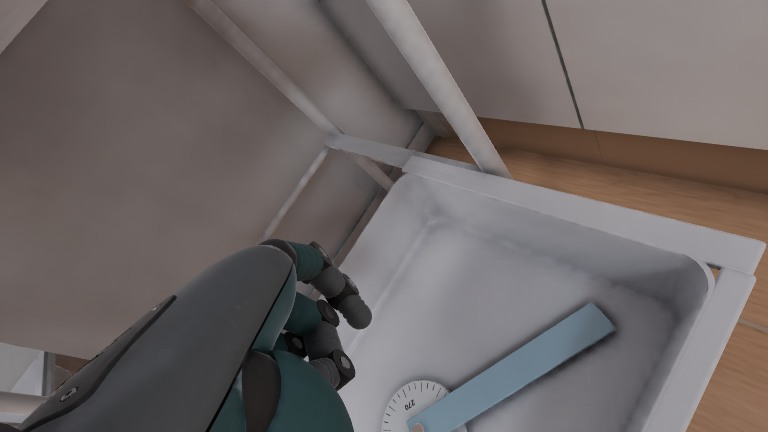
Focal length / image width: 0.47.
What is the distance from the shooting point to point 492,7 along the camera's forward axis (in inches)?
13.84

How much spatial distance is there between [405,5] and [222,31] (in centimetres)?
27.4

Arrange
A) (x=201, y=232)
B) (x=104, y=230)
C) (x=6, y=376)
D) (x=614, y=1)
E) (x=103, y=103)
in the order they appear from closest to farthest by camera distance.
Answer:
(x=614, y=1) → (x=103, y=103) → (x=104, y=230) → (x=201, y=232) → (x=6, y=376)

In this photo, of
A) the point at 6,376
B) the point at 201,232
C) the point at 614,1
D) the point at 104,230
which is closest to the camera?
the point at 614,1

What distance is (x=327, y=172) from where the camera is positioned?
607 millimetres

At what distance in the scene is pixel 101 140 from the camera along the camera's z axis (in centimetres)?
41.0

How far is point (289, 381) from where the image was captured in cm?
9.1

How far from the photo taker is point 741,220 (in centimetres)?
38.9

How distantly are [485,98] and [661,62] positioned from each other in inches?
8.27

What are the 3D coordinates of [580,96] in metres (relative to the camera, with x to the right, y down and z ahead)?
(0.206, -0.125, 0.388)

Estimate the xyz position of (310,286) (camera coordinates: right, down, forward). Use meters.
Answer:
(-0.130, 0.124, 0.652)

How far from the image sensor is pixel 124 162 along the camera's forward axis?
1.409ft

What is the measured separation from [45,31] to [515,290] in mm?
507

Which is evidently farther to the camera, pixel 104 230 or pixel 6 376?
pixel 6 376

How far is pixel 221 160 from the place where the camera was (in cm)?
49.7

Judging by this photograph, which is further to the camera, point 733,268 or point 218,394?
point 733,268

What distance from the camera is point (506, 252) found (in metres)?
0.342

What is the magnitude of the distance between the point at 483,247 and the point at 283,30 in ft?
1.281

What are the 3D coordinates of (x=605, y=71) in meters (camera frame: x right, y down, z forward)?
(0.205, -0.134, 0.342)

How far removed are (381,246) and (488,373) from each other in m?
0.156

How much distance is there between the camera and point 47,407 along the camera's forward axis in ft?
0.234

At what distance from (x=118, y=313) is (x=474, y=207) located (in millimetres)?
461

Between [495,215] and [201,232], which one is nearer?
[495,215]
